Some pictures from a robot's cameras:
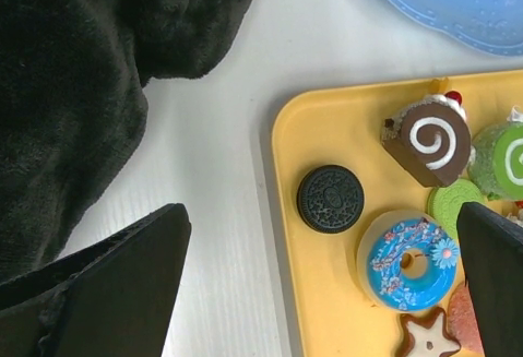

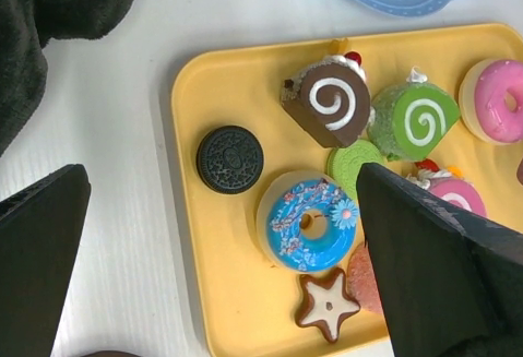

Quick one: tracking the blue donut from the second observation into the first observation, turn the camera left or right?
right

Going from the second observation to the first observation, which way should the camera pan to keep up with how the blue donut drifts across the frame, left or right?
right

